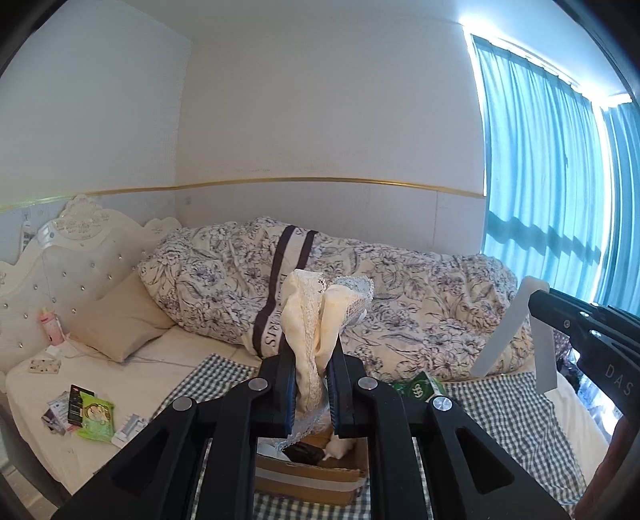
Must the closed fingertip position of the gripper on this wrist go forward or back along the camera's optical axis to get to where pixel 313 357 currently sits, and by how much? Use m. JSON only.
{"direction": "back", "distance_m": 0.034}

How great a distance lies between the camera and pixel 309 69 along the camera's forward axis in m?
1.16

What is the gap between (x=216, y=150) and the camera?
142.2cm

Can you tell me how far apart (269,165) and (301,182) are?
0.795ft

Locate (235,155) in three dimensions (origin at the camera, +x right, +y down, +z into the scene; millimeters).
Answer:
(-478, -768, 1406)

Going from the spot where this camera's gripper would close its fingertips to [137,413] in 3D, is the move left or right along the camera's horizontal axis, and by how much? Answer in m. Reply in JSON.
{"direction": "left", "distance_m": 0.439}

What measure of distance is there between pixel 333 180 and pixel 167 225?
110.8 cm

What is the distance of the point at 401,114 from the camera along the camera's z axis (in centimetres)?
113.4

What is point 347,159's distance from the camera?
1.28 metres

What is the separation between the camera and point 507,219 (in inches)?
47.30

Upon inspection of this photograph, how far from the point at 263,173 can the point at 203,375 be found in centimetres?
120.1

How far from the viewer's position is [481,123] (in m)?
1.01

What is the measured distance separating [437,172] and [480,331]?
3.102ft

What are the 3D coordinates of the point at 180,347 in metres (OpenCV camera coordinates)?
(-0.453, 0.256, 0.751)

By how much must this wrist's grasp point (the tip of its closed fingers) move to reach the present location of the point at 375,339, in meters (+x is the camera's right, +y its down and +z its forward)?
(0.193, 0.160, 0.569)

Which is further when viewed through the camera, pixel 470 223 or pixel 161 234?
pixel 161 234

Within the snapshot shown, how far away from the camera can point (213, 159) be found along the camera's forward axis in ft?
4.74

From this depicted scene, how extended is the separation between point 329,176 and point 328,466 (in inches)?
52.68

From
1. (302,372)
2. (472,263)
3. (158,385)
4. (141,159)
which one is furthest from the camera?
(141,159)

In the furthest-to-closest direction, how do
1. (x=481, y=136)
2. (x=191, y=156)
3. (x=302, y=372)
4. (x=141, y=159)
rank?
(x=191, y=156) > (x=141, y=159) > (x=481, y=136) > (x=302, y=372)

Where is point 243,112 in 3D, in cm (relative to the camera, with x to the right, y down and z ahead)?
(-43.9, -106.0, 132.1)

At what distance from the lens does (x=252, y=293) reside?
92.9 centimetres

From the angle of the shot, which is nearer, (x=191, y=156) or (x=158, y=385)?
(x=158, y=385)

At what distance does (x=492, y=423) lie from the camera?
1.325ft

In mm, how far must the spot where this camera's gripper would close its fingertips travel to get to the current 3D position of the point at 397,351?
600

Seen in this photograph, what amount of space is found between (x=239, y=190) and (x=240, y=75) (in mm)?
875

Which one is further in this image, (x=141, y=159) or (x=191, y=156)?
(x=191, y=156)
